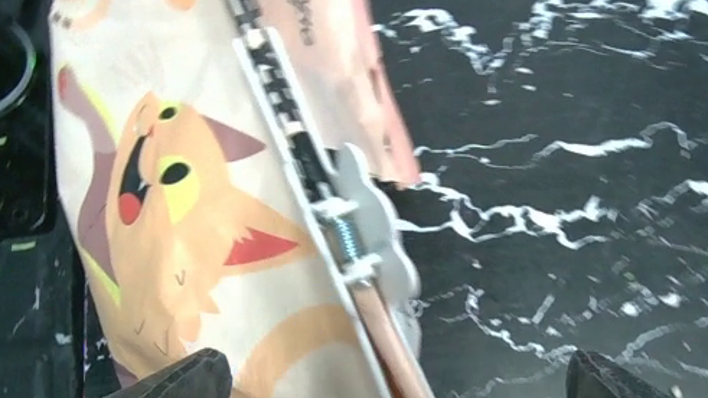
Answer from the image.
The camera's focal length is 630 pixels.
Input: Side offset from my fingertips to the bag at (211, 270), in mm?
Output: I need to move sideways to line up with the bag at (211, 270), and the move is 65 millimetres to the left.
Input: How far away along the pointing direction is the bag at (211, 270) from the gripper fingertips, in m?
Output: For the fingertips to be even with the bag at (211, 270), the arm must advance 0.061 metres.
